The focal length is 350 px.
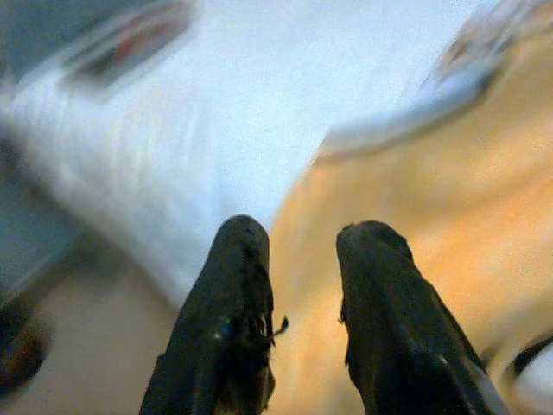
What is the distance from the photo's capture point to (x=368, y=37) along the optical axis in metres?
0.33

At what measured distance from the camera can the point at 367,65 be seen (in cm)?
30.2

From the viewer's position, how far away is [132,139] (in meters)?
0.39

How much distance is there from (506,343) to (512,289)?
0.02 m

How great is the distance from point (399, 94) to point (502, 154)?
0.315ft

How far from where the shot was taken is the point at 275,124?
0.957 feet

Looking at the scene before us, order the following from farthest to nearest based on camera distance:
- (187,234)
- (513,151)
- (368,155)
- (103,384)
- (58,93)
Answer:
(103,384) > (58,93) > (187,234) > (368,155) > (513,151)

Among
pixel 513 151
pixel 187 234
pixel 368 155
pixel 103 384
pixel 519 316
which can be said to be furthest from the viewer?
pixel 103 384

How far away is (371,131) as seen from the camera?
24.5cm

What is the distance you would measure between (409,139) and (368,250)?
0.17m

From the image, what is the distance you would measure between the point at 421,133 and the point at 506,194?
0.246ft

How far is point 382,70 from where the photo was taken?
0.951 feet

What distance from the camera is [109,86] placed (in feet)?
1.52

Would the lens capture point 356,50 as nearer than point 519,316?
No

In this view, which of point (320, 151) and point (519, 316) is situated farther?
point (320, 151)

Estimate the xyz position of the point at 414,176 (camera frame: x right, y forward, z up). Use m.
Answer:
(0.081, 0.205, 0.017)

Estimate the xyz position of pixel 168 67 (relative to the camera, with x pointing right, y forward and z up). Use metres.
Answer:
(-0.135, 0.439, 0.174)

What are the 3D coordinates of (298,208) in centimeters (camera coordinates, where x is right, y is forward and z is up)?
(1.4, 22.2, -0.2)

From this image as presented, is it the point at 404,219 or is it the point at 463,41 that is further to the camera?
the point at 463,41

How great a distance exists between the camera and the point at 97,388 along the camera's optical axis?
2.791ft

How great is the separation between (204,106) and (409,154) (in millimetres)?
215

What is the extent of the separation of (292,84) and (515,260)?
237mm

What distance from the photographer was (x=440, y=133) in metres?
0.22
